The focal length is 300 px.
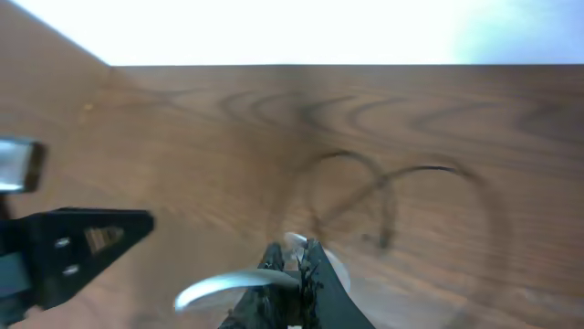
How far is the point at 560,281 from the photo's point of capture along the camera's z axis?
32.9 centimetres

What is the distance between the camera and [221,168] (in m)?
0.595

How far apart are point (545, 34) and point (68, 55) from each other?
1.055 m

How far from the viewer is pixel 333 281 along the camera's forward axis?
68 millimetres

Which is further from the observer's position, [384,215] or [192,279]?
[192,279]

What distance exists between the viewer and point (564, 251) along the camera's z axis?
1.104 ft

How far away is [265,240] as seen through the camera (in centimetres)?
50.0

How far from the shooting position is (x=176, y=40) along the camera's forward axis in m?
0.658

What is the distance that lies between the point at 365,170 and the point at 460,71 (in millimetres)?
211

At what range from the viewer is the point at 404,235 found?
413 mm

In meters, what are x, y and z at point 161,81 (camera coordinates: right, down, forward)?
(-0.340, -0.215, 0.781)

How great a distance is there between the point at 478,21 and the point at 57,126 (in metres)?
1.015

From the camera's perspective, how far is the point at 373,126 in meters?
0.486

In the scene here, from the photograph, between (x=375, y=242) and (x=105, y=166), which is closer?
(x=375, y=242)

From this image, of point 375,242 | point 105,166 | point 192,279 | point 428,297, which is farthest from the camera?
point 105,166

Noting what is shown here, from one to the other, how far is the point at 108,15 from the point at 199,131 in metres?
0.323

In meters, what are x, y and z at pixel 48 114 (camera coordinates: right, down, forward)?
(-0.665, -0.134, 0.811)
